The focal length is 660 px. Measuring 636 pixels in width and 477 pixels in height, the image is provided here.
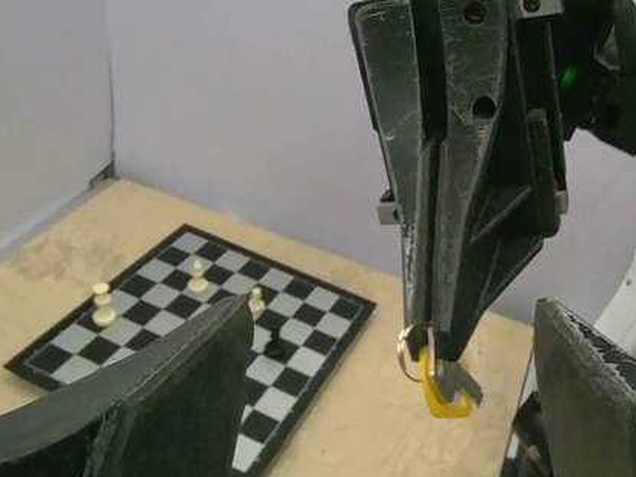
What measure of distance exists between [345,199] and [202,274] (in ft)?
0.77

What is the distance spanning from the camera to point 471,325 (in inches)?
8.14

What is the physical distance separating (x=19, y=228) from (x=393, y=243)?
20.99 inches

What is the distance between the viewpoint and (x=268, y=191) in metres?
1.06

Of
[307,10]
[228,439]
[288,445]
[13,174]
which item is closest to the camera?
[228,439]

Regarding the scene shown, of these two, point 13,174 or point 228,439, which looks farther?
point 13,174

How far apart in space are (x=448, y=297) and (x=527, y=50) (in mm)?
101

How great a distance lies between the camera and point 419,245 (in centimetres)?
20.8

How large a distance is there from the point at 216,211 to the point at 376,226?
282 millimetres

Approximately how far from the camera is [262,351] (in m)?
0.84

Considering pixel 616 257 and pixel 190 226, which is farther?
pixel 190 226

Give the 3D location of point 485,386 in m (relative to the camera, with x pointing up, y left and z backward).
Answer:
(-0.193, -0.219, -0.847)

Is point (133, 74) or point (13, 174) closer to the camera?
point (13, 174)

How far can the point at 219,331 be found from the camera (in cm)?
12.7

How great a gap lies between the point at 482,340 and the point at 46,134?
2.238 feet

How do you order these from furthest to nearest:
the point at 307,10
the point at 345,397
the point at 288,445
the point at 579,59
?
the point at 307,10
the point at 345,397
the point at 288,445
the point at 579,59

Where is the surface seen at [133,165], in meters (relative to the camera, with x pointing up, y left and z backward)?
(0.124, 0.302, -1.163)

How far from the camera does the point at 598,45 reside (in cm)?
30.5

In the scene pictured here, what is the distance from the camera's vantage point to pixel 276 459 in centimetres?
74.7

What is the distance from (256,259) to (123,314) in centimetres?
19.4

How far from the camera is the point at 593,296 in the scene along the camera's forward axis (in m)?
0.91

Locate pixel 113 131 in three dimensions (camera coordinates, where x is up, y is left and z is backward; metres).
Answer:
(0.177, 0.328, -1.139)

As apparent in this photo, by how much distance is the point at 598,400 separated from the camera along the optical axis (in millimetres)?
90
